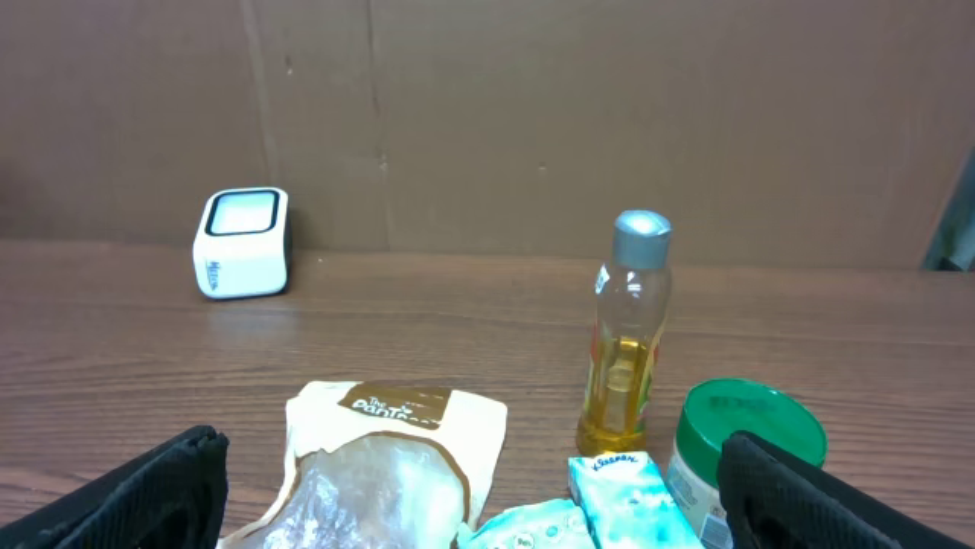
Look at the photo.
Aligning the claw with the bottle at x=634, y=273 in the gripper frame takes 83 millimeters to the right and 44 millimeters down.
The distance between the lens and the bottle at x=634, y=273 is 276 millimeters.
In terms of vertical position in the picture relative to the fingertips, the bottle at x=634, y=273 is further up.
